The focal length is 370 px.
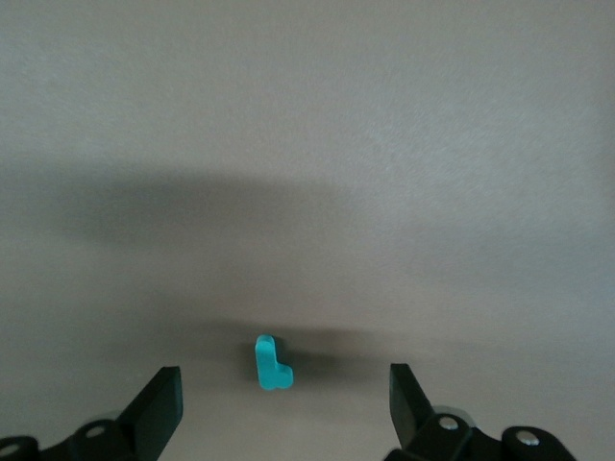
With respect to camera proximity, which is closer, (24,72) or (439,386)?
(24,72)

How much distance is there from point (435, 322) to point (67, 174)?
0.189 metres

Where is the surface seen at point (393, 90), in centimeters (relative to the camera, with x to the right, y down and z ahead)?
(3.8, -6.6, 16.9)

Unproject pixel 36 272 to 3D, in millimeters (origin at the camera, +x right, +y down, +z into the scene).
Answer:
(-130, 18, 175)

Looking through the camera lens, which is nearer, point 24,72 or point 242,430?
point 24,72

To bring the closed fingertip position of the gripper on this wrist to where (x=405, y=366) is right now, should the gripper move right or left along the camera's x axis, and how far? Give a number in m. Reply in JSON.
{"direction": "right", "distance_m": 0.048}

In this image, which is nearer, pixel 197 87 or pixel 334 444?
pixel 197 87

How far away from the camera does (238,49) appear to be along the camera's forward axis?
163 millimetres

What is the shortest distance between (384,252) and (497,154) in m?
0.071

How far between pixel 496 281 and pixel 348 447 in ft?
0.382

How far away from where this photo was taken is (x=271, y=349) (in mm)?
179

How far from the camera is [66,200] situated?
0.170 meters

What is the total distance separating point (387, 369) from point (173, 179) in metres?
0.141

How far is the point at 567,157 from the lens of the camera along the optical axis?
17.8 cm

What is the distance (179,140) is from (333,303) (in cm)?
10.6

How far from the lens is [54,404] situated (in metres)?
0.185

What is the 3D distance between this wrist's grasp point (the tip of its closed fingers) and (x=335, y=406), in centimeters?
4.6

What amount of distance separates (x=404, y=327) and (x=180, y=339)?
112mm

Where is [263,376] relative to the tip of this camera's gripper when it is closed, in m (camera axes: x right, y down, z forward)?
(-0.012, 0.007, 0.017)

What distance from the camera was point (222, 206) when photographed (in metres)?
0.174

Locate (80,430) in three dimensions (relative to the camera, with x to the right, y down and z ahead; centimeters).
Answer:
(-6.5, 5.6, 10.5)

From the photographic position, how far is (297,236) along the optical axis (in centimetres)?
17.8

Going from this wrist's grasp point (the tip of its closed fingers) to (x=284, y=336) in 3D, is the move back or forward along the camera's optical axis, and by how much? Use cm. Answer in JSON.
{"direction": "forward", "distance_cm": 2.1}

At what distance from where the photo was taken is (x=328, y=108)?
0.555ft

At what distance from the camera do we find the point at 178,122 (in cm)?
16.7
